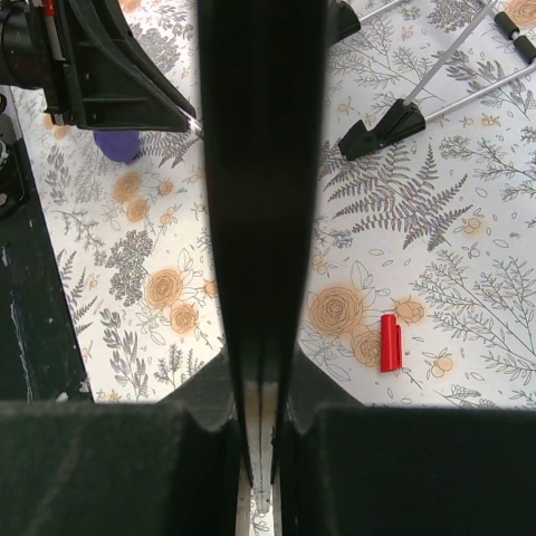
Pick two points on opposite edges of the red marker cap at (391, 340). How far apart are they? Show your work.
Actual span ≈ 4.1 cm
Edges: (391, 314), (391, 370)
Span in pixels = 370 - 314 = 56 px
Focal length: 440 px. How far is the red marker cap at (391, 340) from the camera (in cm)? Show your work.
Depth = focal length * actual span / span in pixels = 440 * 4.1 / 56 = 32.2 cm
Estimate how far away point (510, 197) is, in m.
0.327
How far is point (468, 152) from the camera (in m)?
0.353
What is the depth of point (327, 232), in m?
0.376
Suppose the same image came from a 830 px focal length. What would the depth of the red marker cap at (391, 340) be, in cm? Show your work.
Depth = focal length * actual span / span in pixels = 830 * 4.1 / 56 = 60.8 cm
